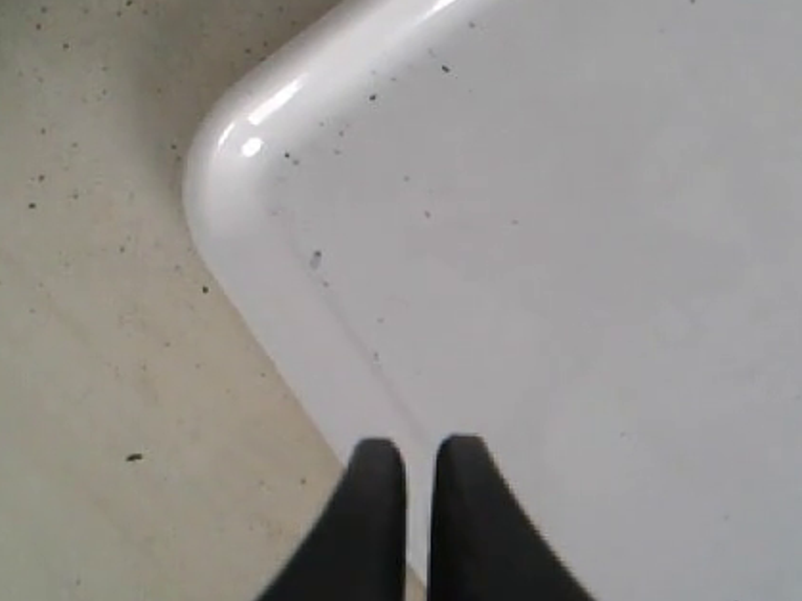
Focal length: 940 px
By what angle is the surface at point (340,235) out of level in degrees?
~1 deg
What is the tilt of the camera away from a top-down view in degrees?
~16 deg
